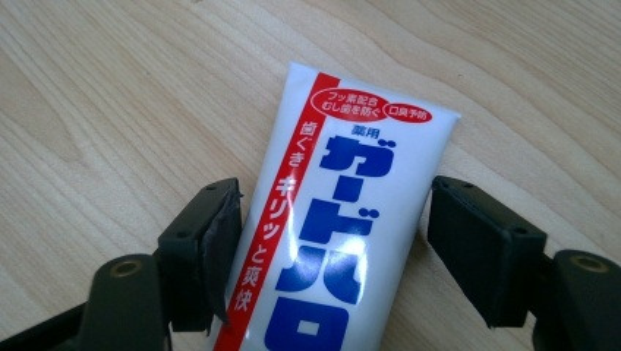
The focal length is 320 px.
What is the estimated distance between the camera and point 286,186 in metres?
0.096

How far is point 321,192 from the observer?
95 millimetres

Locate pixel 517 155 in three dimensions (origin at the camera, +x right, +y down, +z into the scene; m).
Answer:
(0.079, -0.007, 0.120)

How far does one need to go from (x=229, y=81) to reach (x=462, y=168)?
9.4cm

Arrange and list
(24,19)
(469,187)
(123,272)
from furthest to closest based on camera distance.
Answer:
(24,19) → (469,187) → (123,272)

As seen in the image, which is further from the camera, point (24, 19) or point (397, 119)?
point (24, 19)

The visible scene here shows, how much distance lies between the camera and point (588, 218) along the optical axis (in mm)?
116

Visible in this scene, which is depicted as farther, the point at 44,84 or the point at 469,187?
the point at 44,84

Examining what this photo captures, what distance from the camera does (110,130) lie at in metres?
0.117

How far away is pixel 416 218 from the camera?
0.084 metres

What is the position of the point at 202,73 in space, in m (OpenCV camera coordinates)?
(-0.042, -0.039, 0.123)

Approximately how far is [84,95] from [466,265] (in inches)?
5.53

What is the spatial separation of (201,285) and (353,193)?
0.049 meters

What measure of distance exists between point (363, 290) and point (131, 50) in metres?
0.123

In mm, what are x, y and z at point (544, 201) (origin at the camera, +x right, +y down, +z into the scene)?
(87, 10, 117)

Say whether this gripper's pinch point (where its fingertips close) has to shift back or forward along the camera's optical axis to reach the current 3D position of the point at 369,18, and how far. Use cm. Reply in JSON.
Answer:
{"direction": "forward", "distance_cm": 1.9}

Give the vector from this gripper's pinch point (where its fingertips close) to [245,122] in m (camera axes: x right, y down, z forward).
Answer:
(-0.033, -0.027, 0.007)

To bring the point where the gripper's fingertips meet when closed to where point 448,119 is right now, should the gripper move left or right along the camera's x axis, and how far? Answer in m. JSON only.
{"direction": "right", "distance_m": 0.038}

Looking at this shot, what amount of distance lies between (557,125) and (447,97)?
44 mm

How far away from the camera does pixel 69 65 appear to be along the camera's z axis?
0.122 meters

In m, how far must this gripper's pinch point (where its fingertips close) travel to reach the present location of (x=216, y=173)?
0.043

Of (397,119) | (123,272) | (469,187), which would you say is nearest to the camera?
(123,272)

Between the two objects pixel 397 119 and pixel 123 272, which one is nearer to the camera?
pixel 123 272

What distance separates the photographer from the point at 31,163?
114mm

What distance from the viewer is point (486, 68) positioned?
128mm

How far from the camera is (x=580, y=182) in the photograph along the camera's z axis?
11.9cm
